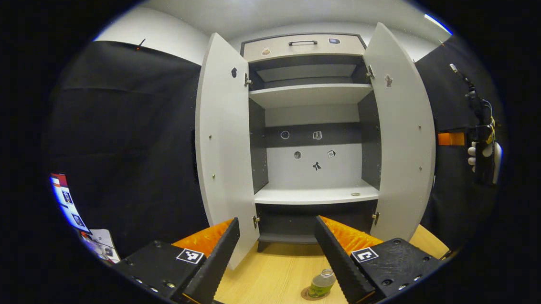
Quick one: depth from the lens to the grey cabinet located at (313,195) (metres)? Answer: 0.523
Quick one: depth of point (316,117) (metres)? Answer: 0.693
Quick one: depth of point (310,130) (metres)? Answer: 0.702
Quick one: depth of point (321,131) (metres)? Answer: 0.690
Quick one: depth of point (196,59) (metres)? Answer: 0.926
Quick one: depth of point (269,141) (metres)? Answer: 0.754
